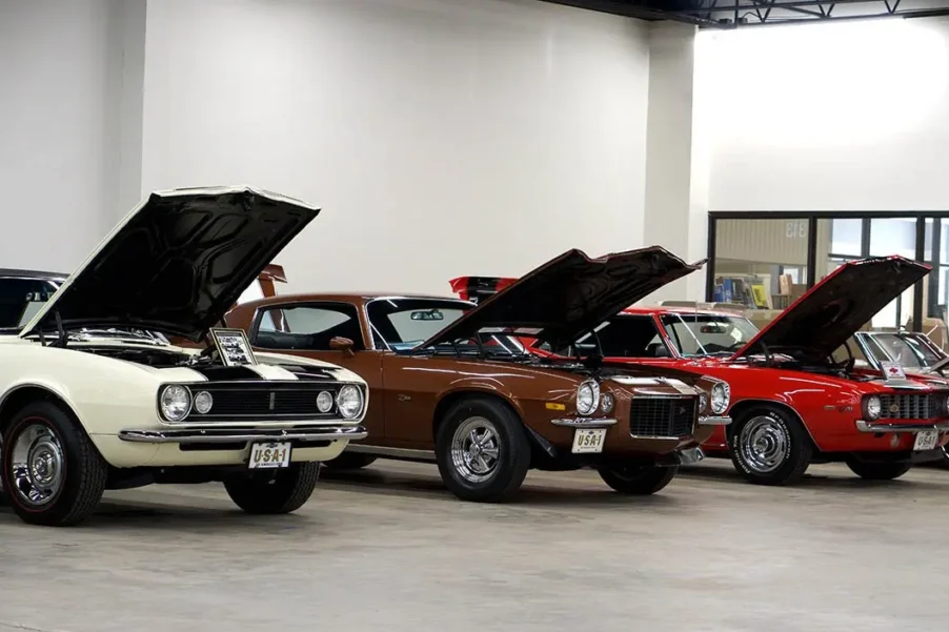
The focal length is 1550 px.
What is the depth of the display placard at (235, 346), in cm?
882.0
